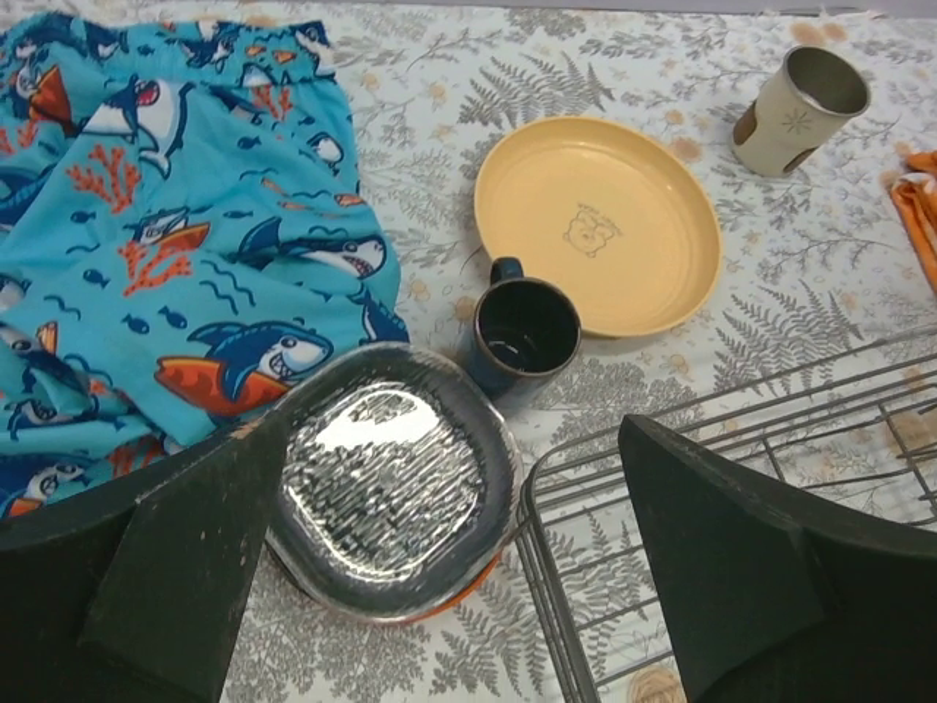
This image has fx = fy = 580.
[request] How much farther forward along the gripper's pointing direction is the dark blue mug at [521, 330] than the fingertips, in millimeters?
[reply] 176 millimeters or so.
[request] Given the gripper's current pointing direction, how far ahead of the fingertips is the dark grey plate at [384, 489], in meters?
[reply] 0.073 meters ahead.
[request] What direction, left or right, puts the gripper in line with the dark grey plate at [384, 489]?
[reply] It's left for the dark grey plate at [384, 489].
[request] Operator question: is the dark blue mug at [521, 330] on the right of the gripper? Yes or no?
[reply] Yes
